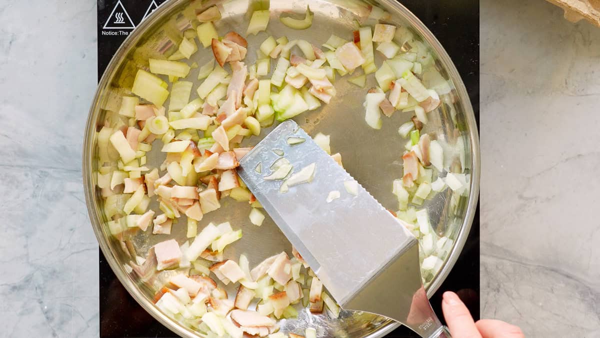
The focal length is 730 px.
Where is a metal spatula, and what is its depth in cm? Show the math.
Position in the image: (340, 230)
Edges: (261, 142), (443, 337)
Size in pixels = sqrt((443 - 261)^2 + (337 - 142)^2) = 267 px
Actual size: about 18.3 cm
Distance from the camera = focal length * actual size / size in pixels = 730 * 18.3 / 267 = 50.0 cm
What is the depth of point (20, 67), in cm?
53.5
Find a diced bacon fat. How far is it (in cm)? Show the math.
Position in the image: (251, 319)
Edges: (231, 314), (275, 323)
Size in pixels = sqrt((275 - 231)^2 + (323 - 314)^2) = 45 px
Actual size: about 3.2 cm
Distance from the camera = focal length * actual size / size in pixels = 730 * 3.2 / 45 = 51.9 cm
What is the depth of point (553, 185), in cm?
54.4
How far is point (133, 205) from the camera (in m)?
0.526
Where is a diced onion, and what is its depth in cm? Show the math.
Position in the image: (169, 67)
Edges: (150, 65), (189, 71)
Size in pixels = sqrt((189 - 150)^2 + (71 - 65)^2) = 39 px
Actual size: about 2.8 cm
Distance from the camera = focal length * actual size / size in pixels = 730 * 2.8 / 39 = 52.4 cm
